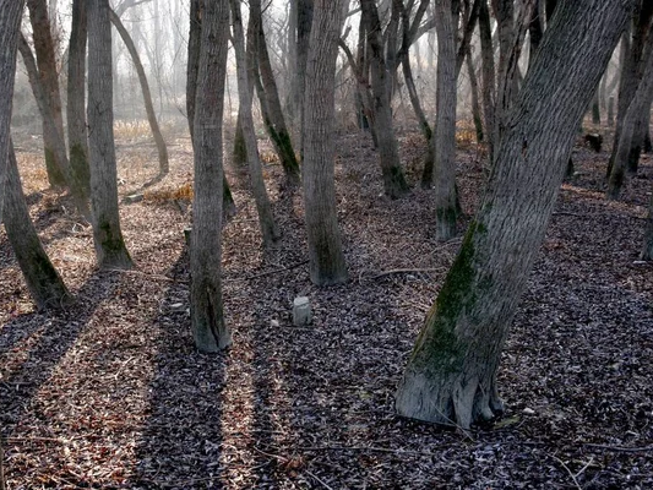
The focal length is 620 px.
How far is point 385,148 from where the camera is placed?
10328 millimetres

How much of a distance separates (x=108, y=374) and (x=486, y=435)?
3081 millimetres

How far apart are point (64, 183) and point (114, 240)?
506 centimetres

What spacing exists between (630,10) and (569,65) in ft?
1.36

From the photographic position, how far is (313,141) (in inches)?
249

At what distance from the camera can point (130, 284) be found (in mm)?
7224

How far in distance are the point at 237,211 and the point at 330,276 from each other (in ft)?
12.5

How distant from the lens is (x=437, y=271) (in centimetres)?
736

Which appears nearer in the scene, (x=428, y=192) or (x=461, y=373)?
(x=461, y=373)

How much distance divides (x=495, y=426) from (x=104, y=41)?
19.1ft

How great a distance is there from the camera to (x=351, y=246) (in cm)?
839

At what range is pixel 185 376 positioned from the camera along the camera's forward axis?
5.12 meters

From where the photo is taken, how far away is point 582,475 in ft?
11.6

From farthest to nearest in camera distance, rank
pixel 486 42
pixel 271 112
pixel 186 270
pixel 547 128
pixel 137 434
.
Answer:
pixel 271 112 > pixel 486 42 > pixel 186 270 > pixel 137 434 > pixel 547 128

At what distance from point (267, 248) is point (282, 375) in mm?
3565

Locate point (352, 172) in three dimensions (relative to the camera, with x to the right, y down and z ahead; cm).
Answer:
(53, -149, 1258)

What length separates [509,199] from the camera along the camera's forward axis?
3631mm

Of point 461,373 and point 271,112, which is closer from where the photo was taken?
point 461,373

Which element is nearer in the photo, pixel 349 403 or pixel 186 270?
pixel 349 403

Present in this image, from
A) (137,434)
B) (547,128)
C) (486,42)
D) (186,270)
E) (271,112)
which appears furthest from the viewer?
(271,112)

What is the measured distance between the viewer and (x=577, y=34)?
332cm

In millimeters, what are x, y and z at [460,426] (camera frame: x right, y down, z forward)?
(875, 1192, 4035)

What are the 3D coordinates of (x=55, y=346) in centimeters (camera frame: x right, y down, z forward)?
(-244, 91, 557)
